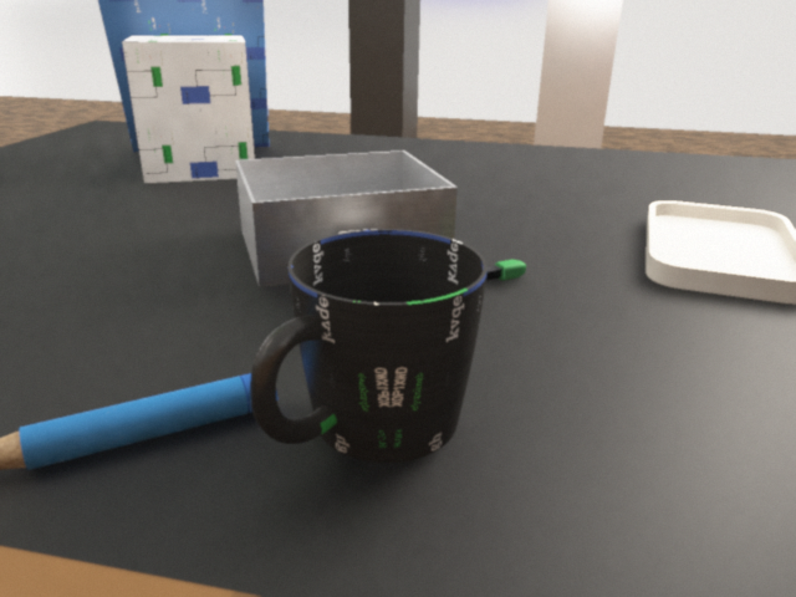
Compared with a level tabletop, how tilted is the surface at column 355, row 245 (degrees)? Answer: 88
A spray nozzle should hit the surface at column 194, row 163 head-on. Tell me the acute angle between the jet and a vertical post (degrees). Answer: 90
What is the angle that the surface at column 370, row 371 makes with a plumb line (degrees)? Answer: 5
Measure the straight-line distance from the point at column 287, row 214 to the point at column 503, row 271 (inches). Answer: 6.1
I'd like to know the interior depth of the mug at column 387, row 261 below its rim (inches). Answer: 2.9
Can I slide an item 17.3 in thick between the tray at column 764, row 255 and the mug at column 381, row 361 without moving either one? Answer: No
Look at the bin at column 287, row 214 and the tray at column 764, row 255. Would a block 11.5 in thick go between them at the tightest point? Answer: No
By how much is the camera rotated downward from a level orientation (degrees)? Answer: 25
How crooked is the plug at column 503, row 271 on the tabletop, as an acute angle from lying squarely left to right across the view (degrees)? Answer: 26
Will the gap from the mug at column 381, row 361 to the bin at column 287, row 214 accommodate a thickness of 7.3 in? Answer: No
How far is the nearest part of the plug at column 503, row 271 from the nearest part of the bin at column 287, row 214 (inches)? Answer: 1.3
